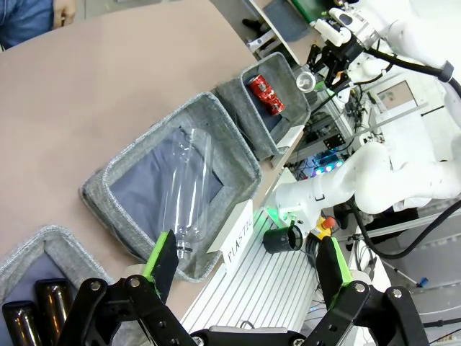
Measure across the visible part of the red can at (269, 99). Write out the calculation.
Physical span ≈ 13.2 cm
Opposite edges: (252, 78), (280, 112)
Span in pixels = sqrt((280 - 252)^2 + (112 - 78)^2) = 44 px
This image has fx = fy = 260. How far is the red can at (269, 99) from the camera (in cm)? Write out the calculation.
Distance from the camera = focal length * physical span / span in pixels = 260 * 13.2 / 44 = 78.0 cm
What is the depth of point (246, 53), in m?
0.81
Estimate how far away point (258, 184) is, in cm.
53.3
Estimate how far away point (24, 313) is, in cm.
23.2
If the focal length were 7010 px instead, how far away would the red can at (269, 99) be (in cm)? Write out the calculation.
Distance from the camera = focal length * physical span / span in pixels = 7010 * 13.2 / 44 = 2103.0 cm
